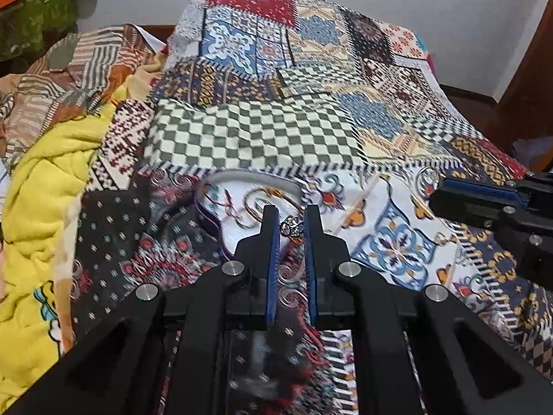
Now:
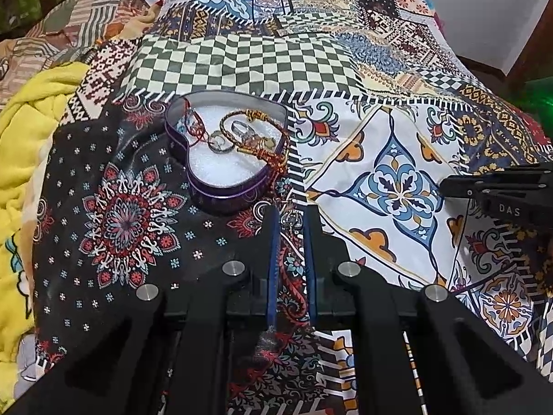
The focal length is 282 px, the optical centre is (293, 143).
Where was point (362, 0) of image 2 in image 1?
[358, 48]
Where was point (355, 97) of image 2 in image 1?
[357, 167]
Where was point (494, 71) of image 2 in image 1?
[486, 99]
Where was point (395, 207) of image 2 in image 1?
[392, 263]
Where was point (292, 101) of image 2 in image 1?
[303, 174]
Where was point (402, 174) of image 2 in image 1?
[398, 233]
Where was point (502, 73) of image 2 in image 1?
[494, 100]
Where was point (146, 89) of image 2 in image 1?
[170, 162]
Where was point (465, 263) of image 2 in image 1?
hidden
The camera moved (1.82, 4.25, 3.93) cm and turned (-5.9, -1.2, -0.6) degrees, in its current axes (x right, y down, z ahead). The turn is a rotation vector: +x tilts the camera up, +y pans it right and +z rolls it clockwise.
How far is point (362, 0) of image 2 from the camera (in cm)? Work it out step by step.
Same point in image 1: (358, 48)
Lens distortion: too large to triangulate
Estimated depth ≈ 63.4 cm
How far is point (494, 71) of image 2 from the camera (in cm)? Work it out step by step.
Same point in image 1: (486, 99)
Lens distortion: too large to triangulate
Estimated depth ≈ 187.0 cm
